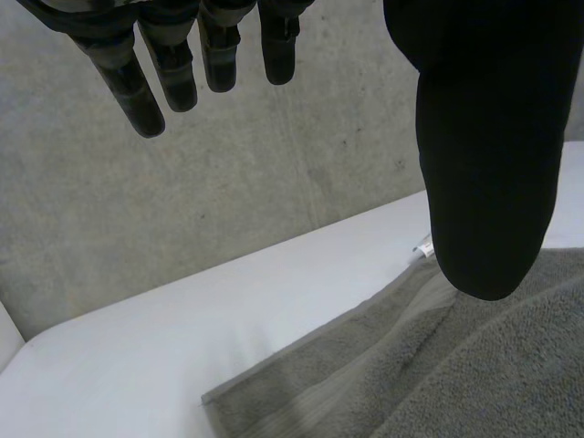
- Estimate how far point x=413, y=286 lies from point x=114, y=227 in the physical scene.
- Approx. 51.0cm
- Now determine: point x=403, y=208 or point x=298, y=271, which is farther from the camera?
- Point x=403, y=208
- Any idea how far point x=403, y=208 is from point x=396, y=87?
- Approx. 24.7cm
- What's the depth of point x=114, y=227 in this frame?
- Approx. 63.1cm
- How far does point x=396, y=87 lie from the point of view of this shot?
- Approx. 72.3cm
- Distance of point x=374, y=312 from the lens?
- Approx. 39.5cm
